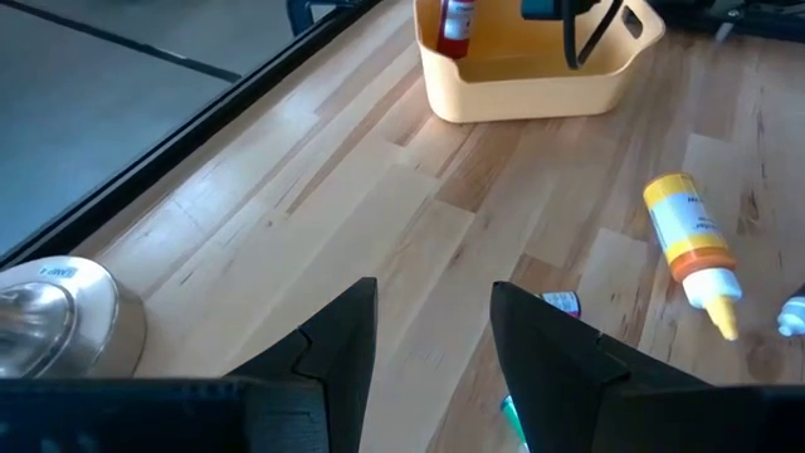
Prompt: If the image were rotated a full 360 degrees, which side would the orange-yellow bottle @ x=699, y=258 be on, left or right?
Response: right

Prompt: Relative to the yellow cap @ x=720, y=303, is a rightward gripper move in the camera view a move away from or toward it?
Response: toward

Prompt: From the camera's view, which way would the yellow cap @ x=720, y=303 have to be slid to move it toward the gripper, right or left?
Response: left

